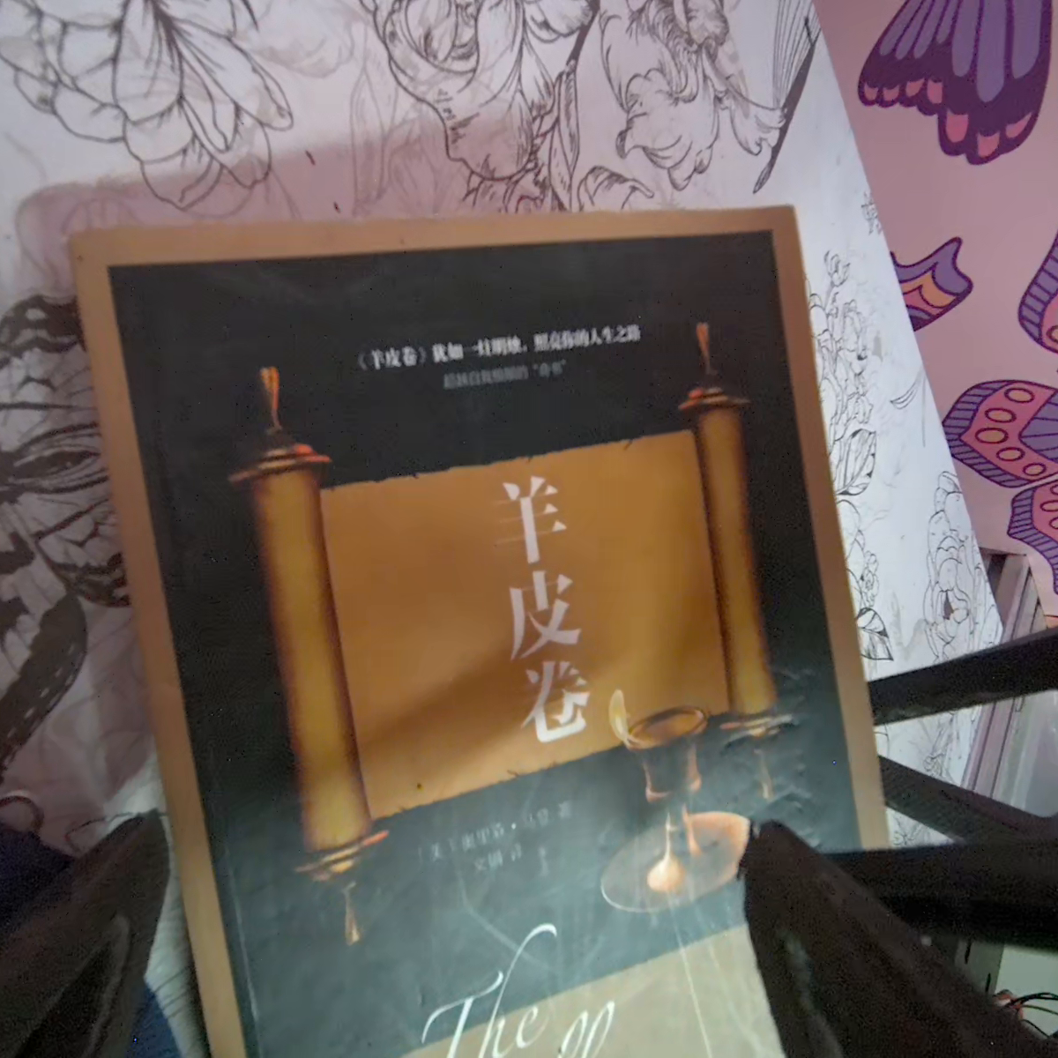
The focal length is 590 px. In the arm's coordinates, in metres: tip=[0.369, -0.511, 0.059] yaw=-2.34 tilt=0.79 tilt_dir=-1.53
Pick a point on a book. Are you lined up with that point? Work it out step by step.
Book: at (517, 596)
Going straight down, the gripper lands at: (383, 815)
Gap right in the picture ≈ 0.024 m
Gap up in the picture ≈ 0.037 m
Picture right, in the arm's axes = (cos(yaw), sin(yaw)) = (cos(-2.34), sin(-2.34)) = (-0.696, -0.718)
Picture up, in the arm's axes = (-sin(yaw), cos(yaw)) = (0.718, -0.696)
Move = gap right · picture right + gap up · picture up = 0.024 · (-0.696, -0.718) + 0.037 · (0.718, -0.696) = (0.010, -0.043) m
Target = tip + move = (0.369, -0.511) + (0.010, -0.043) = (0.379, -0.554) m
Distance to move = √(0.010² + (-0.043)²) = 0.044 m
Lined up (within 0.02 m)? 0.044 ≥ 0.02, so no
